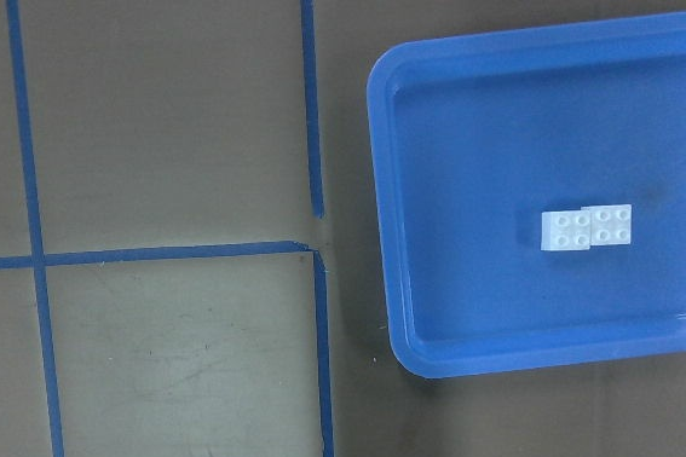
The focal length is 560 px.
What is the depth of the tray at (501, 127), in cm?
43.9
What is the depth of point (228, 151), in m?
0.471
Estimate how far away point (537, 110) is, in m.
0.463
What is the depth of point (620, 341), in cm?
45.9
